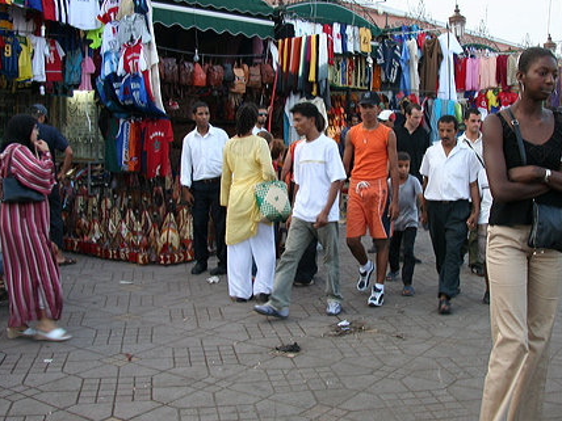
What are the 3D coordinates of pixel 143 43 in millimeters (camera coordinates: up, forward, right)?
(2072, 8465, -1698)

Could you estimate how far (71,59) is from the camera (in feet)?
29.7

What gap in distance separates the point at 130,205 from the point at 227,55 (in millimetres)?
2822

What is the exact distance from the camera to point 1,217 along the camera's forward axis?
18.1 feet

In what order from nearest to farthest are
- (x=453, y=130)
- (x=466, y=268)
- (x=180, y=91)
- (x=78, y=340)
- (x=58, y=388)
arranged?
(x=58, y=388), (x=78, y=340), (x=453, y=130), (x=466, y=268), (x=180, y=91)

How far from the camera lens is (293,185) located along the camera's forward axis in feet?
25.8

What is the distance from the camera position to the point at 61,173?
8607mm

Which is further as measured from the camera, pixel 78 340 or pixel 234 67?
pixel 234 67

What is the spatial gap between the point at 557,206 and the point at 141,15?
6575mm

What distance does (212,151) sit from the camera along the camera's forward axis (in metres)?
7.88

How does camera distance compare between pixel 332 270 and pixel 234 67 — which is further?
pixel 234 67

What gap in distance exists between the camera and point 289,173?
676 cm

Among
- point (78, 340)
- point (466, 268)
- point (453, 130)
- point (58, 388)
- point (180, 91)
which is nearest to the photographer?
point (58, 388)

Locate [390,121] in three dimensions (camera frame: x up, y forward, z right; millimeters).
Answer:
(1243, 9349, 1528)

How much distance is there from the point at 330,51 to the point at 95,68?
3.68 m

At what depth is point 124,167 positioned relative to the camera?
906 cm

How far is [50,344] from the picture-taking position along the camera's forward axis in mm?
5556

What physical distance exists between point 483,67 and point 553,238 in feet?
38.0

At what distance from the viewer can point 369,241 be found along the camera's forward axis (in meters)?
10.2

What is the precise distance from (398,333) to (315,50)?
18.8 feet

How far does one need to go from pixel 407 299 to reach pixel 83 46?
539 cm

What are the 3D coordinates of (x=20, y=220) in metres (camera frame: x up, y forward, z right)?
(-0.08, 5.51, -2.05)

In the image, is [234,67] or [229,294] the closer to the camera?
[229,294]
